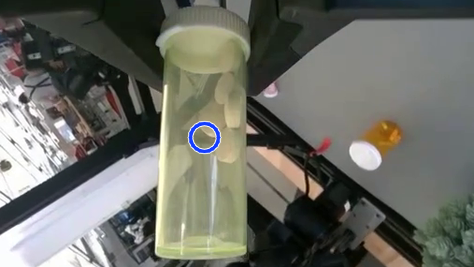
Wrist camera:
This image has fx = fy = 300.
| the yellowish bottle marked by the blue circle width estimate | 2.3 centimeters |
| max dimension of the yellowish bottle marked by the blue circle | 6.3 centimeters |
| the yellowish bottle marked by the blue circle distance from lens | 7.6 centimeters |
